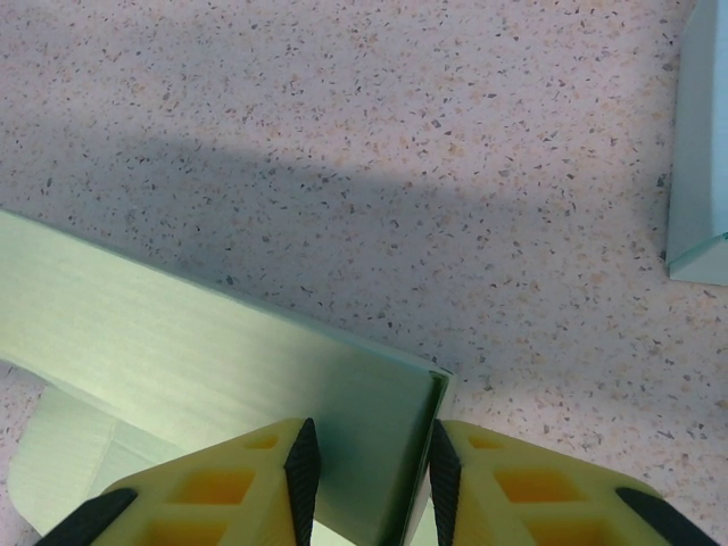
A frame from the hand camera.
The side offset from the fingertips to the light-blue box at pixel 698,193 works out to 11 centimetres to the right.
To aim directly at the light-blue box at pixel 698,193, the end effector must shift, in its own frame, up.
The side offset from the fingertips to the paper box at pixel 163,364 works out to 5 centimetres to the left.
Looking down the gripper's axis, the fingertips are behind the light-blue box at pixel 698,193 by 8 centimetres.
